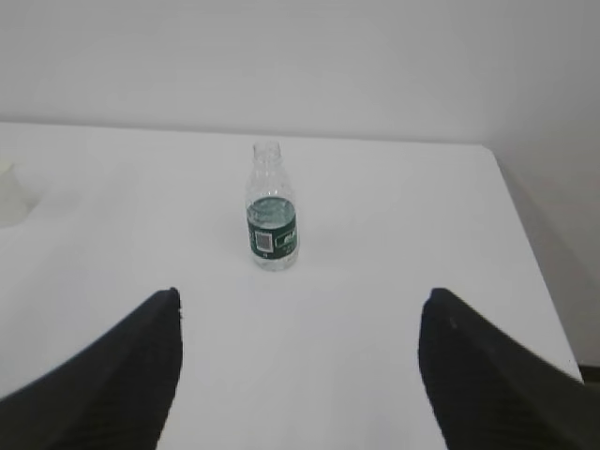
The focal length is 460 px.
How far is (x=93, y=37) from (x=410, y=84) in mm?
525

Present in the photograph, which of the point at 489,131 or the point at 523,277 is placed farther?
the point at 489,131

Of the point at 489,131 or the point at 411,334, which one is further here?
the point at 489,131

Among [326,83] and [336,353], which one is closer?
[336,353]

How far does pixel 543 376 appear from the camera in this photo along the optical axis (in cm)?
7.7

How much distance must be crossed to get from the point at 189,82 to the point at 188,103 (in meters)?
0.042

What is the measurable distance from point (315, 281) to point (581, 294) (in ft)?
2.587

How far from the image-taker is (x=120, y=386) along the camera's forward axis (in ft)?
0.264

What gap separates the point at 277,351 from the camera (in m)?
0.477

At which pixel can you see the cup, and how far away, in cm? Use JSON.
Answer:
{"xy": [12, 200], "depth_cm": 62.8}

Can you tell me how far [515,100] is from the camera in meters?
0.759

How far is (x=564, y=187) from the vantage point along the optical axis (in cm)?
86.1

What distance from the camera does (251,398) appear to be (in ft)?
1.424

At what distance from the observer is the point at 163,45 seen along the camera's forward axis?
2.487 feet

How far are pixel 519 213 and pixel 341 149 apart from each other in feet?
1.283

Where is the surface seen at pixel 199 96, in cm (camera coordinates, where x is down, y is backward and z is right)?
(-19.8, -81.4, -18.1)

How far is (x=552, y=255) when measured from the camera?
3.187 ft

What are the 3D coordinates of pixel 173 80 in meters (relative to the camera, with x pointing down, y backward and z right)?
(-0.221, -0.798, -0.221)
